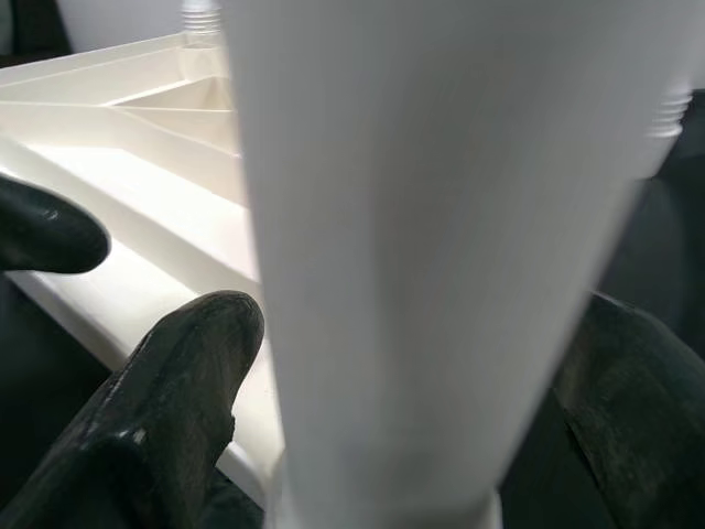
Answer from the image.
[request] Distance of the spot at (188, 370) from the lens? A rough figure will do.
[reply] It's 0.07 metres away.
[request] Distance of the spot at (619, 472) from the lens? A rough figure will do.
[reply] It's 0.07 metres away.
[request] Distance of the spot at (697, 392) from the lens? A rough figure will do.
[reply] It's 0.06 metres away.
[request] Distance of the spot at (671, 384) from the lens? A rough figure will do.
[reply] It's 0.06 metres away.
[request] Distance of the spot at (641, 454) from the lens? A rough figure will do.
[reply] It's 0.06 metres away.
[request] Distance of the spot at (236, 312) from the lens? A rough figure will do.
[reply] It's 0.09 metres away.
